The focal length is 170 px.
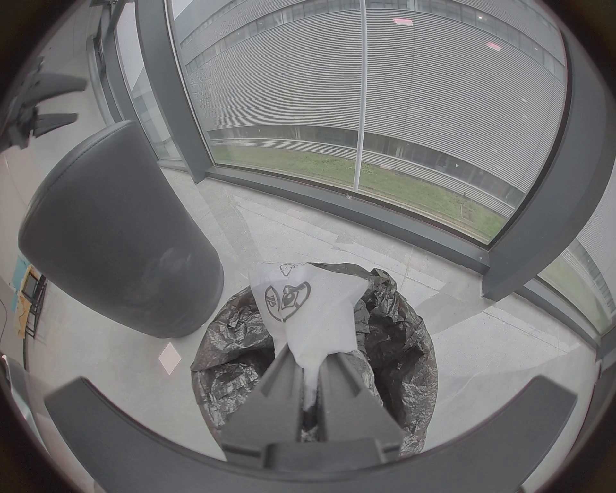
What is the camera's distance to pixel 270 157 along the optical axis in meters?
0.66

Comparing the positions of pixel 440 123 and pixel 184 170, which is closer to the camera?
pixel 440 123

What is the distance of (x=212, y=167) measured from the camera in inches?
35.44

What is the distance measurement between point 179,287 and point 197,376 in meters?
0.22

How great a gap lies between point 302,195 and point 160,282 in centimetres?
51.3

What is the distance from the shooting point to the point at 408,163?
395mm

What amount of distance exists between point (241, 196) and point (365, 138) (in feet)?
1.86

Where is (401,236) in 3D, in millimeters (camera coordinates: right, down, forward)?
(293, -37, 481)

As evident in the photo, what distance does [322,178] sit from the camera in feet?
1.99

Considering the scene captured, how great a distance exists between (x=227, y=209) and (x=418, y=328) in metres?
0.74

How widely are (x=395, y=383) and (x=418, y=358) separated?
0.04m

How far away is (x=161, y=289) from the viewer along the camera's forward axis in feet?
0.79

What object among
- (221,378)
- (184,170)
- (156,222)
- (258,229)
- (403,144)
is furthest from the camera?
(184,170)

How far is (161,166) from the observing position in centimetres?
134.2

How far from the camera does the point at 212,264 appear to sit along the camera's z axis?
1.293ft

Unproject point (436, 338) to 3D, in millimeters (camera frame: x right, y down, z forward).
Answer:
(309, 218, 307)

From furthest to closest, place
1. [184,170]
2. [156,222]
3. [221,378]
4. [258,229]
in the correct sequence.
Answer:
1. [184,170]
2. [258,229]
3. [156,222]
4. [221,378]

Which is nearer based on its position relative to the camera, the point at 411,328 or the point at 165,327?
the point at 411,328

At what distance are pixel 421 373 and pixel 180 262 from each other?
399 mm

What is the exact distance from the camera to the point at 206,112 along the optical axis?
2.037 ft

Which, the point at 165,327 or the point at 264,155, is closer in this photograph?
the point at 165,327

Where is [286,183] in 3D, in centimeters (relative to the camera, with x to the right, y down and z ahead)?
(-9.0, -26.5, 66.0)

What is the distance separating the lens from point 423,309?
1.170ft
